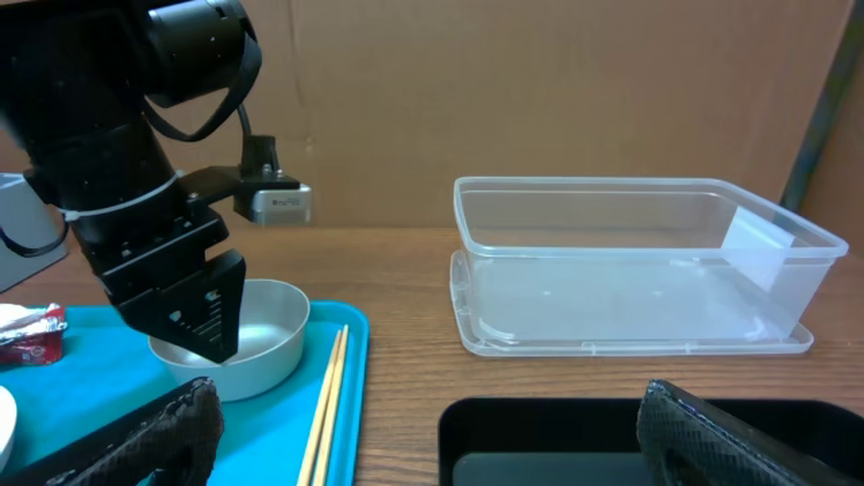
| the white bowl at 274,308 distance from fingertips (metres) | 0.342 |
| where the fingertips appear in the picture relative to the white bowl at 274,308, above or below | below |
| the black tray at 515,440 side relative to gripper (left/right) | right |
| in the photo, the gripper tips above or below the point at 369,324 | below |
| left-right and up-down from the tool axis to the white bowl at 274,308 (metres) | left by 0.144, down by 0.154 |
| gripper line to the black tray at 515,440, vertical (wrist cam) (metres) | down by 0.168 |
